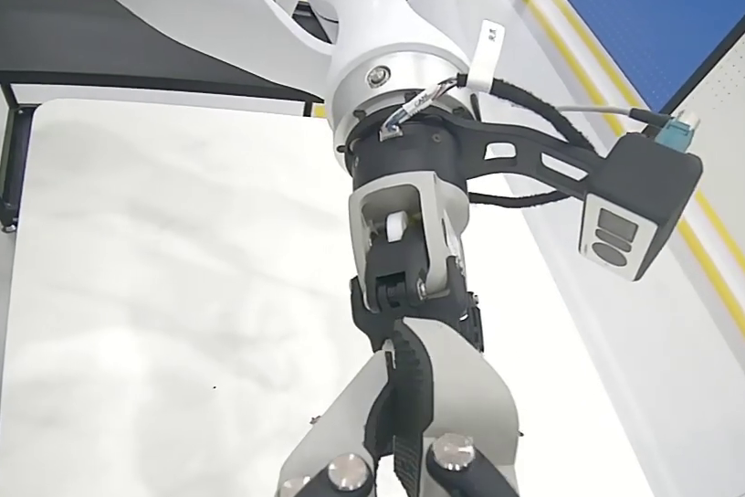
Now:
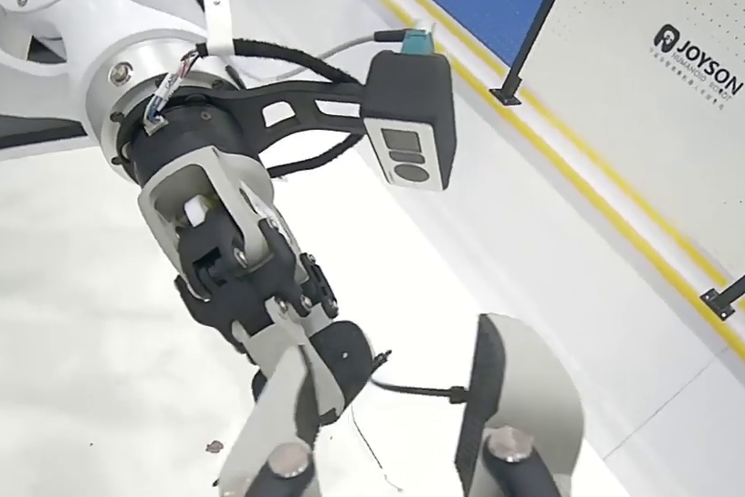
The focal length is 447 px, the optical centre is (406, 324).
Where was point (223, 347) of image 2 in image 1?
[344, 331]
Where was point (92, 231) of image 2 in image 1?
[255, 192]
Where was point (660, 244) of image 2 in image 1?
out of view
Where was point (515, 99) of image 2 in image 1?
hidden
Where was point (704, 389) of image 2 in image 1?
out of view
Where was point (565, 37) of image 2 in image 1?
[719, 97]
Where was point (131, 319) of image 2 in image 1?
[272, 283]
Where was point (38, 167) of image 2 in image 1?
[221, 121]
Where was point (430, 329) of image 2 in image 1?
[535, 368]
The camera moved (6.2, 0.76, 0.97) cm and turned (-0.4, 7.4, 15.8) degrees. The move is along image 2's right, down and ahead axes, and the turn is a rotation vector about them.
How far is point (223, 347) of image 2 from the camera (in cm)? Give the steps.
Match in image 1: (344, 331)
Lens distortion: small
Without the rotation = (344, 331) rotated by (0.4, -7.4, -15.8) degrees = (288, 353)
Shift in x = 288 - 223 = 65 px
Pixels from centre = 288 - 406 = -118 px
Depth = (focal length * move right - pixels from centre * move ahead) / shift = (447 * 6.2 - (-118) * 0.97) / 65 = (2771.4 - (-114.46)) / 65 = 2885.86 / 65 = 44.4 cm
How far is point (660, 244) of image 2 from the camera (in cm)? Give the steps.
Match in image 1: out of view, so can't triangulate
Estimated depth ~ 170.6 cm
